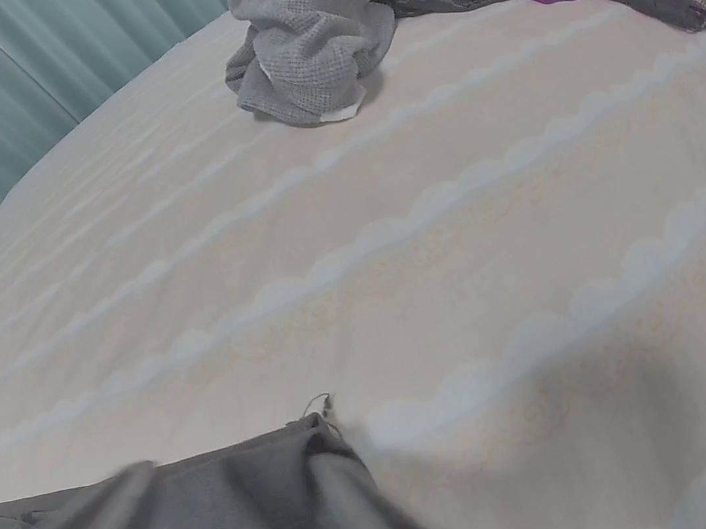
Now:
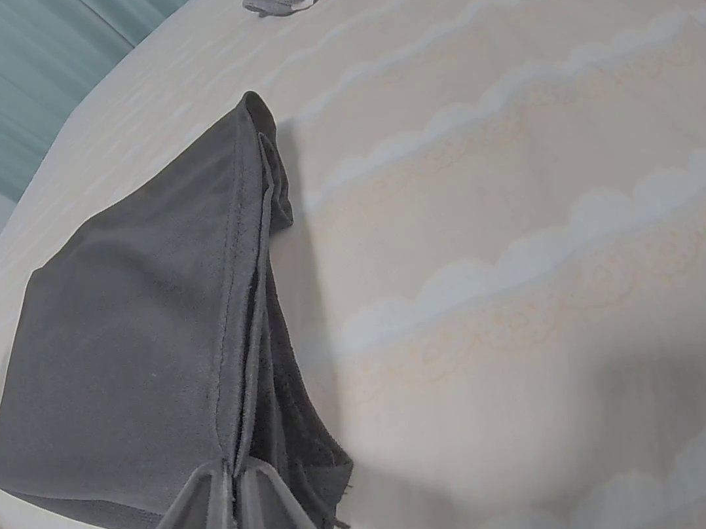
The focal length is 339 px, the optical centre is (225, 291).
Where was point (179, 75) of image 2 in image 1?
[142, 195]
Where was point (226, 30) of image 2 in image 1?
[205, 131]
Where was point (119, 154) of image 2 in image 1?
[62, 315]
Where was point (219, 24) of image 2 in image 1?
[191, 118]
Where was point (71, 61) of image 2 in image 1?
[12, 134]
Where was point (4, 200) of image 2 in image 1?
out of view
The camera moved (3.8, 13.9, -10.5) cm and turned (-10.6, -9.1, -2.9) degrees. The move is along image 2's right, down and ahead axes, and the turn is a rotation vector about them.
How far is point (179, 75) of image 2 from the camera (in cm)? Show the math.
In image 1: (142, 195)
Lens distortion: too large to triangulate
Depth by eye ≈ 41.9 cm
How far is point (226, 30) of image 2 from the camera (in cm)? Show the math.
In image 1: (205, 131)
Lens distortion: too large to triangulate
Depth by eye ≈ 40.1 cm
